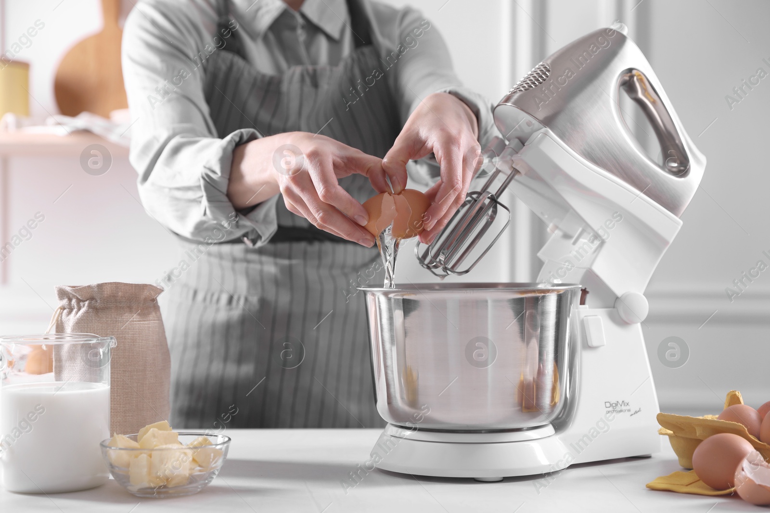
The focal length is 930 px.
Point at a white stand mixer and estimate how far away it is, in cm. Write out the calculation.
Pixel: (581, 249)
Edge pixels: (529, 474), (622, 28)
Apparent size = √((622 − 529)² + (474 − 28)²) = 456 px
Real size ≈ 47.7 cm
Depth = focal length × real size ÷ apparent size = 930 × 47.7 ÷ 456 = 97.3 cm
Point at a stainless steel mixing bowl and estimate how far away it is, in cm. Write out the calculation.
Pixel: (472, 354)
Edge pixels: (372, 357), (573, 351)
Apparent size = √((573 − 372)² + (357 − 351)²) = 201 px
Real size ≈ 19.3 cm
Depth = focal length × real size ÷ apparent size = 930 × 19.3 ÷ 201 = 89.3 cm
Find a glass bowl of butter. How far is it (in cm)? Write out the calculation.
Pixel: (165, 461)
Edge pixels: (105, 461), (226, 456)
Apparent size = √((226 − 105)² + (461 − 456)²) = 121 px
Real size ≈ 11.0 cm
Depth = focal length × real size ÷ apparent size = 930 × 11.0 ÷ 121 = 84.5 cm
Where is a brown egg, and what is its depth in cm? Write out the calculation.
Pixel: (397, 213)
Edge pixels: (369, 215), (427, 208)
Apparent size = √((427 − 369)² + (215 − 208)²) = 58 px
Real size ≈ 6.1 cm
Depth = focal length × real size ÷ apparent size = 930 × 6.1 ÷ 58 = 97.8 cm
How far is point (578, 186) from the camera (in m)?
0.955
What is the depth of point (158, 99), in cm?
129.8
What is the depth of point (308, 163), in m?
0.969
